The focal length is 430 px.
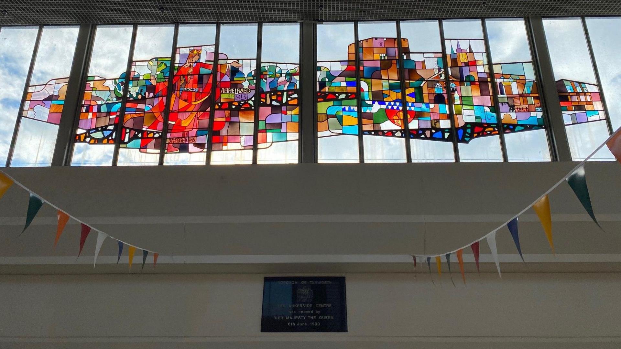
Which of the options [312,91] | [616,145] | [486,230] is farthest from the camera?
[312,91]

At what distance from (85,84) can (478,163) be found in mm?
5020

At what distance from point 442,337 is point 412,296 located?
52 centimetres

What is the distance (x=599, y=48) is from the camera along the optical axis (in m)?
5.62

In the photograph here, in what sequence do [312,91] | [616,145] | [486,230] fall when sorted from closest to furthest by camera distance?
[616,145]
[486,230]
[312,91]

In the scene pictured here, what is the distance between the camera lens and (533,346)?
4.53 metres

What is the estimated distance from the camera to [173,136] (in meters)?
5.36

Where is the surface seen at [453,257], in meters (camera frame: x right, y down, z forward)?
(1.51, 0.88, 4.54)

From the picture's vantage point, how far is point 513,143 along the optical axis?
516 cm

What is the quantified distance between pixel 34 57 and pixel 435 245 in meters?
5.68

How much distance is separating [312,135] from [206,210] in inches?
60.6

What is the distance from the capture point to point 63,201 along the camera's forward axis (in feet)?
15.5

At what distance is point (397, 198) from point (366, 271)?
3.08 feet

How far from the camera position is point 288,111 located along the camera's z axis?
5.42 metres

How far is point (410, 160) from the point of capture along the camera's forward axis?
5145mm

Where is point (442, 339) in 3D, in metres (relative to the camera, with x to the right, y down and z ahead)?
(1.41, 1.76, 4.59)

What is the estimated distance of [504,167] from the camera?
4.74 metres

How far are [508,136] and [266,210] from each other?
120 inches

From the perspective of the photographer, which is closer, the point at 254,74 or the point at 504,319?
the point at 504,319

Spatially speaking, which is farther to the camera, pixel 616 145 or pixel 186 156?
pixel 186 156

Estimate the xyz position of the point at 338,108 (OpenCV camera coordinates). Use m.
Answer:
(0.36, -0.83, 5.44)

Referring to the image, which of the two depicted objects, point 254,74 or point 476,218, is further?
point 254,74

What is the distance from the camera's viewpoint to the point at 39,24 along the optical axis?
232 inches
